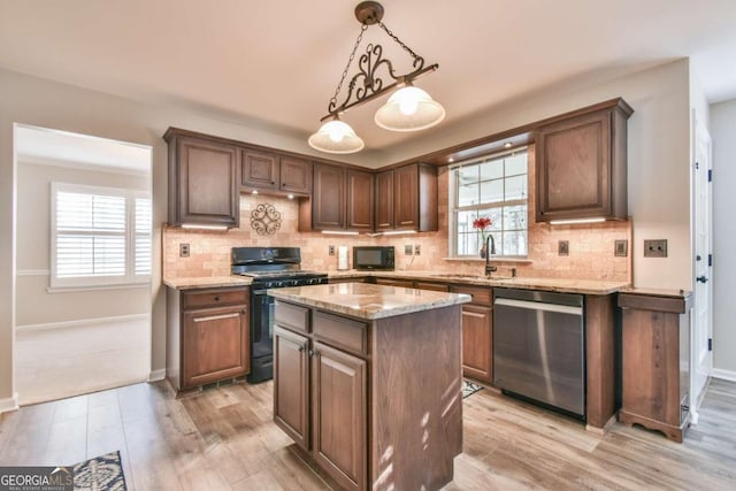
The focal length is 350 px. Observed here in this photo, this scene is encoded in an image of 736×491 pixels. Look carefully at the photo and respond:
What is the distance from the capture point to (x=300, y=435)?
193 cm

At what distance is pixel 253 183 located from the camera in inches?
144

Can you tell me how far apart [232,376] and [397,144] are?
3.39 metres

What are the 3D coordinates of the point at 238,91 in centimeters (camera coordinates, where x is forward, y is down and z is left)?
(305, -135, 114)

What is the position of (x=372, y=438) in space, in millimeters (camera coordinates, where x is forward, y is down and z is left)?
(1491, 830, -17)

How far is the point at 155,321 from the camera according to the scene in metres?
3.32

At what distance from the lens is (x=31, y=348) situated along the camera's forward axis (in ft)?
13.6

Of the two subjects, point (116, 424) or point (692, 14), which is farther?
point (116, 424)

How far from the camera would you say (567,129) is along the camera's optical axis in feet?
9.07

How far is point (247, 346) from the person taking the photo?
10.4 feet

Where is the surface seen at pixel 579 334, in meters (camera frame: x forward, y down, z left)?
(2.38, 0.61, -1.45)

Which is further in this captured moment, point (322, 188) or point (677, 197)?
point (322, 188)

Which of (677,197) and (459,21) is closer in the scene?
(459,21)

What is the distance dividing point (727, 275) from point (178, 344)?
4.83 metres

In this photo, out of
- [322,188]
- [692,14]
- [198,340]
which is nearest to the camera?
[692,14]

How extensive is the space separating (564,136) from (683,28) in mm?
880

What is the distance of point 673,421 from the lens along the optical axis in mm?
2201

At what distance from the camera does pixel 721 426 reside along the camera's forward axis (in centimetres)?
236

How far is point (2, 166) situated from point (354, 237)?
349cm

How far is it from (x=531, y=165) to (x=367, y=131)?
1.86 meters

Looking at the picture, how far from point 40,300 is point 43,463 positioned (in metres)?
4.38

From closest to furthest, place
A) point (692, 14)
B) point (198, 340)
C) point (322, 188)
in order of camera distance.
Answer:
point (692, 14), point (198, 340), point (322, 188)

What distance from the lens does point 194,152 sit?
327 centimetres
